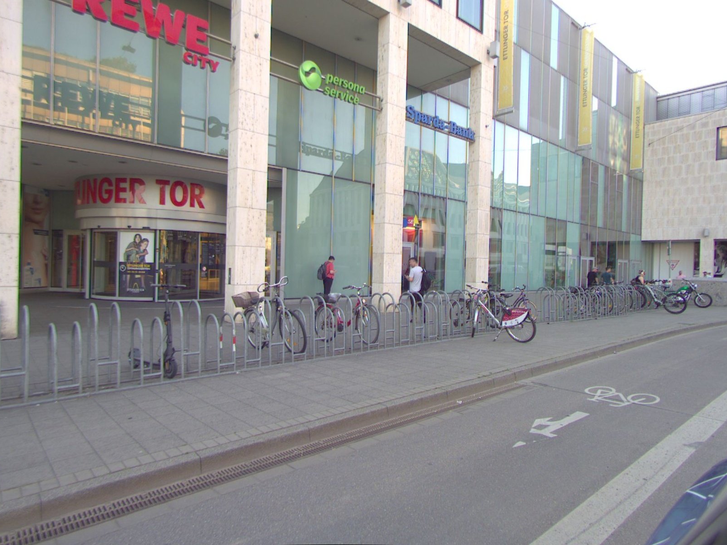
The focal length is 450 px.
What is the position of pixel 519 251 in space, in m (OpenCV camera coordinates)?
(8.79, -1.15, 26.04)

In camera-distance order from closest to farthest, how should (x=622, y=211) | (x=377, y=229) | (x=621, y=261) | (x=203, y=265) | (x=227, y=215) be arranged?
(x=227, y=215)
(x=377, y=229)
(x=203, y=265)
(x=622, y=211)
(x=621, y=261)

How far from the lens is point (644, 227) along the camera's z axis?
40441 mm

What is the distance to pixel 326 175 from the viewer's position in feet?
54.4

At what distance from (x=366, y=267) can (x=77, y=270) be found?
13.2 meters

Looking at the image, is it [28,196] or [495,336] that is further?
[28,196]

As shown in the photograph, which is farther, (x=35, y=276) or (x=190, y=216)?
(x=35, y=276)

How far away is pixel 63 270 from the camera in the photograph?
18.4 m

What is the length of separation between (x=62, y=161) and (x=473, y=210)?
14139mm

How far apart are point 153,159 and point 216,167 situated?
1944 mm

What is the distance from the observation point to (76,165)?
13.5 m

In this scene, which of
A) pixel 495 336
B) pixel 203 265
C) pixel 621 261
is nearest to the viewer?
pixel 495 336

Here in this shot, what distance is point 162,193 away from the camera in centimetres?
1471

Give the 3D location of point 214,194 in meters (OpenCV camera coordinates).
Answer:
(-5.34, -2.68, 15.78)

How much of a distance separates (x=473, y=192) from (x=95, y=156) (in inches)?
513

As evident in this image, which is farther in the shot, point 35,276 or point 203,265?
point 35,276

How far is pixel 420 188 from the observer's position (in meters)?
20.2

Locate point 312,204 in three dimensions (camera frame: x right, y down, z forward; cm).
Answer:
(-184, -237, 1622)

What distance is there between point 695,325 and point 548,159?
17624mm

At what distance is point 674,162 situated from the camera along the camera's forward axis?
3880 centimetres

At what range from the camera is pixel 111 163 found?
1323cm

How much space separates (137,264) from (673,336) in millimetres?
15500

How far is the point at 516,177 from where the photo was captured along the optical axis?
2575 cm
